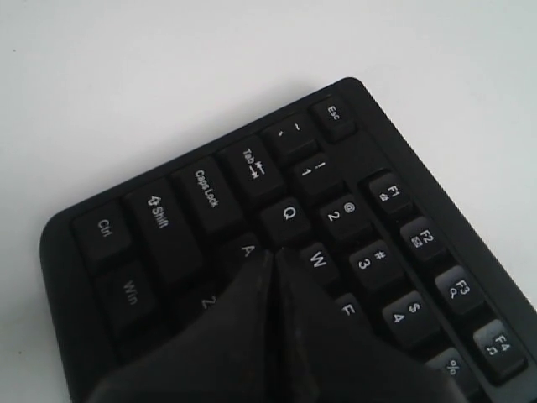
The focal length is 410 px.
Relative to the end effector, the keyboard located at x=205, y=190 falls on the left.
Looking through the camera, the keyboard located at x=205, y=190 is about 0.149 m away.
